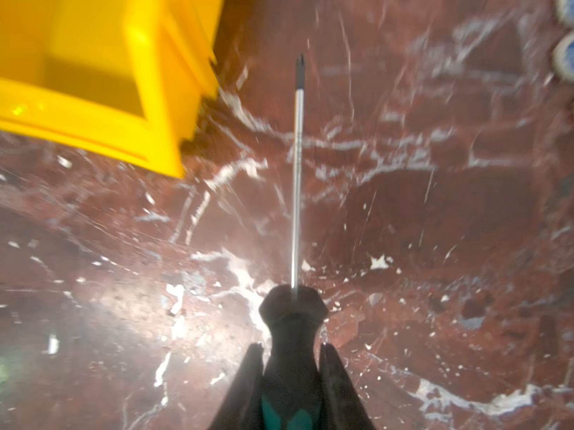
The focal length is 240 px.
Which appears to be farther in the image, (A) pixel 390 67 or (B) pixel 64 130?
(A) pixel 390 67

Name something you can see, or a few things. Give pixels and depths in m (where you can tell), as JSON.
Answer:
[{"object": "floor", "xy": [209, 294], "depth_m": 0.164}, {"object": "bin", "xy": [172, 92]}, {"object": "screwdriver", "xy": [298, 178]}]

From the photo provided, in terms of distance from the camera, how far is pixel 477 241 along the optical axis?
0.168 m

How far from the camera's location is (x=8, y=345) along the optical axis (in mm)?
162

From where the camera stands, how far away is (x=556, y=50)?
0.165 m

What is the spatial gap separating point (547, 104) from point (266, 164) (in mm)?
202

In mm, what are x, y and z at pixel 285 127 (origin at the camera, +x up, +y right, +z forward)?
(55, -1, 164)

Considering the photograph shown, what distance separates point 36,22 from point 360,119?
0.214 meters

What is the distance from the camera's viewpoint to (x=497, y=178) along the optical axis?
0.549 ft

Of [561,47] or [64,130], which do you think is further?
[561,47]

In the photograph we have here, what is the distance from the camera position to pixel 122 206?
162 millimetres

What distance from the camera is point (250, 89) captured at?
0.163 meters

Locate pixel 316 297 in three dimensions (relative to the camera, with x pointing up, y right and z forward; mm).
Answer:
(-27, 10, 86)

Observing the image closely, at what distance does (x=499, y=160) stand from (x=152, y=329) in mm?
263

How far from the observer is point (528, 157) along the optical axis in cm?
16.8

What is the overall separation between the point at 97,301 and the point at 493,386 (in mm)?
280

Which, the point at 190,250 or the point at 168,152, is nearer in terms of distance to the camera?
the point at 168,152

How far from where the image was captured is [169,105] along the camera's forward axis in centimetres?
11.4
